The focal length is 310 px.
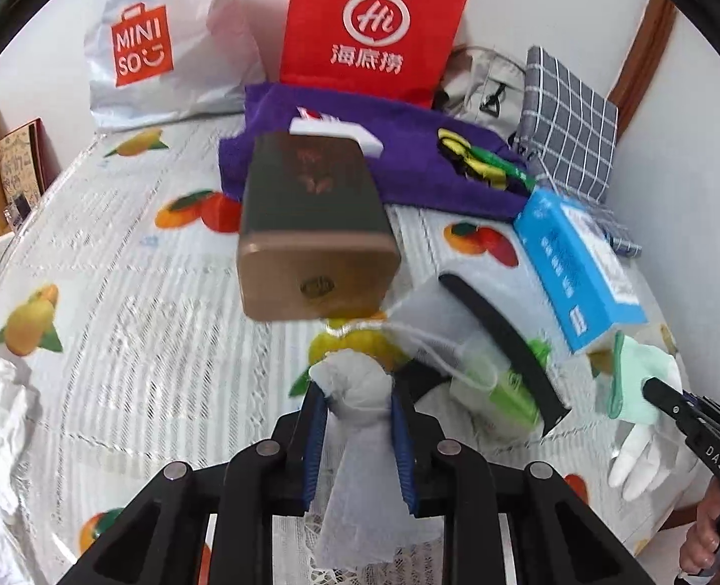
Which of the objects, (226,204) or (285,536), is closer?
(285,536)

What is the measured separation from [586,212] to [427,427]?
0.32 meters

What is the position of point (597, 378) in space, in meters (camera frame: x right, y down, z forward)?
(0.212, 0.073, 0.206)

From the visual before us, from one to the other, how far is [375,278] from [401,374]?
0.06 meters

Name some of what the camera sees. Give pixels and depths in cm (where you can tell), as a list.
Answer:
- purple towel [411, 158]
- bronze box [311, 233]: 13.9 cm
- white cloth [361, 464]: 9.9 cm
- black strap [507, 343]: 17.2 cm

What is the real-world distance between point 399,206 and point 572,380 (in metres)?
0.21

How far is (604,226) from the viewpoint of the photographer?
0.35 meters

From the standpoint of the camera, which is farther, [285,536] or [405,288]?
[405,288]

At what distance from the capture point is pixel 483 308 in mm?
194

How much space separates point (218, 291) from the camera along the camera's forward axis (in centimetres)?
17.9

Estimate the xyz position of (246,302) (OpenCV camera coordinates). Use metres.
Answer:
(-0.061, 0.005, 0.157)

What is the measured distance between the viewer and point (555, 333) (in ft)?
0.74

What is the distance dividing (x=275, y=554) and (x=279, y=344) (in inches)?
4.49

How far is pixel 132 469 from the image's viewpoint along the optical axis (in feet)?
0.34

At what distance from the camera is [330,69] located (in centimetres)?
33.8

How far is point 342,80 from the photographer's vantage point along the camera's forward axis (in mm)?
353

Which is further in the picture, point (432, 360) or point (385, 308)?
point (385, 308)

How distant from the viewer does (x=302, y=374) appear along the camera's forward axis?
0.16 meters
